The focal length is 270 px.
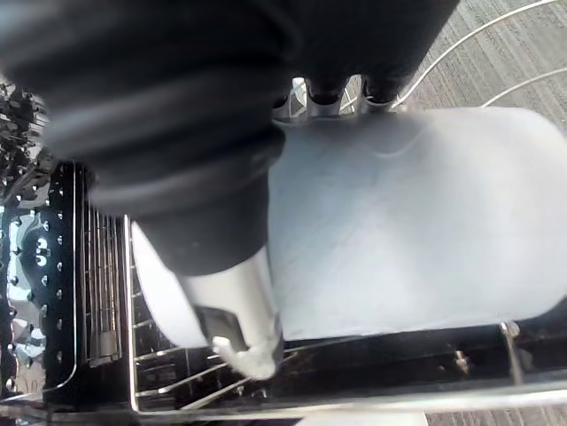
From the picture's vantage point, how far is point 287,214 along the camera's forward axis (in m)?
0.092

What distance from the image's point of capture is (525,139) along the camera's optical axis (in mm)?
94

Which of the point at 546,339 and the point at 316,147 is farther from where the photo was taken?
the point at 546,339

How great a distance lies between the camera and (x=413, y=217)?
9.3 cm

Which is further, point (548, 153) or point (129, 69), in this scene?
point (548, 153)

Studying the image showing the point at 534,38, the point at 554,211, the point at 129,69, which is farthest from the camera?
the point at 534,38

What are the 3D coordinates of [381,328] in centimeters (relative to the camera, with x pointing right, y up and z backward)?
(3.6, -3.7, -9.3)

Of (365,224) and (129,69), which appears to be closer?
(129,69)

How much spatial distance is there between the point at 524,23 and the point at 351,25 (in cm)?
79.7

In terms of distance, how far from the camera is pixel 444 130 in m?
0.097

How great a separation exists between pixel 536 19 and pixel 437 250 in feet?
2.594

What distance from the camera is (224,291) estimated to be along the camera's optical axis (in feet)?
0.227

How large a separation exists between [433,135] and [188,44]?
0.089 m

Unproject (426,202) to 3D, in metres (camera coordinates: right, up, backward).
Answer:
(0.052, 0.007, -0.093)

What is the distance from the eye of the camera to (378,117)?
10.1 centimetres

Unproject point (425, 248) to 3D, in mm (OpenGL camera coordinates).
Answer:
(51, -8, -91)

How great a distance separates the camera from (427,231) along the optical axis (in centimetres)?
9.2

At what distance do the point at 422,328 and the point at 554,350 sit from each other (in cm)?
9.1

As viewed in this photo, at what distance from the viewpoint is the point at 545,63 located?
50.9 cm

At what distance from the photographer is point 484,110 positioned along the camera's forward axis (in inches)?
3.95

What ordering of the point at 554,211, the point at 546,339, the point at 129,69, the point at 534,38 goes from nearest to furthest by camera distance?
the point at 129,69, the point at 554,211, the point at 546,339, the point at 534,38

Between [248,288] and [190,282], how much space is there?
0.59 inches

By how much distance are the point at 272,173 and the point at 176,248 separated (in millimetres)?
43
